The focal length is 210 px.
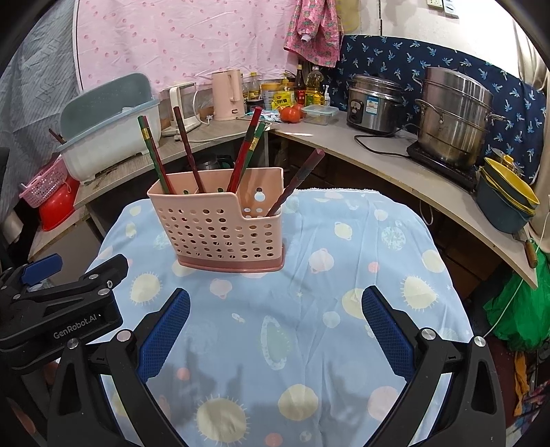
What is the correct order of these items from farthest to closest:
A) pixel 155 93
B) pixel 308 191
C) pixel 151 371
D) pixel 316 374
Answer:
pixel 155 93 → pixel 308 191 → pixel 316 374 → pixel 151 371

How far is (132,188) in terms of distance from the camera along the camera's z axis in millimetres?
749

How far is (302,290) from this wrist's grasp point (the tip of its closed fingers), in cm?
18.7

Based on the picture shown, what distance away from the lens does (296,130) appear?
2.615 feet

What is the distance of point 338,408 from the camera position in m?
0.176

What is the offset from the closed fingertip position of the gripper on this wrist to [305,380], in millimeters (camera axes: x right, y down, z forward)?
(34, 143, 80)

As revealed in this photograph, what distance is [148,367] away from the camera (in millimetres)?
61

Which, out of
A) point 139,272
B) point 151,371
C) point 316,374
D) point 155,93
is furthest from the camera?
point 155,93

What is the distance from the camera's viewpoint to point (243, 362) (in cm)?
23.0

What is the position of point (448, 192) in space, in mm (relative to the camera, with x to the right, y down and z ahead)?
(512, -116, 475)

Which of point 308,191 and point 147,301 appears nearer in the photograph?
point 147,301

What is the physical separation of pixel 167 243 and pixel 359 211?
1.269 ft

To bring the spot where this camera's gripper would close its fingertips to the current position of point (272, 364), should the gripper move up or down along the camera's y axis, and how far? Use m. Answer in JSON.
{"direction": "down", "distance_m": 0.129}

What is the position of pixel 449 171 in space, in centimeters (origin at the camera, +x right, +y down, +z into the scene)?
(57.1, -19.7, 51.0)

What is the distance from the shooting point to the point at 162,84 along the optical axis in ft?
2.197

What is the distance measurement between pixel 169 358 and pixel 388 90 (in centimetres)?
106.0

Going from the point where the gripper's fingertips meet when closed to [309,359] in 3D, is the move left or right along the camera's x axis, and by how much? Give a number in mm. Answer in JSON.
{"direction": "right", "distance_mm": 39}

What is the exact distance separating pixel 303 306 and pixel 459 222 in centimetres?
46.3

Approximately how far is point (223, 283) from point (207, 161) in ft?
2.200

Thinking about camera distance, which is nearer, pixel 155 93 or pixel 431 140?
pixel 431 140

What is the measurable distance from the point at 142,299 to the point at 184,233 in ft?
0.452

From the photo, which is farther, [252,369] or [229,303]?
[229,303]

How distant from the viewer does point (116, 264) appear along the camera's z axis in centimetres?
12.3

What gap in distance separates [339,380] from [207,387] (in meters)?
0.162

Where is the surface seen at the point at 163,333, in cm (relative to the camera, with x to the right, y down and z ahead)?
(-5.1, 4.6, 7.8)

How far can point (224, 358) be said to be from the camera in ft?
0.761

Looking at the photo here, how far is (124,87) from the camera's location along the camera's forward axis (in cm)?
52.0
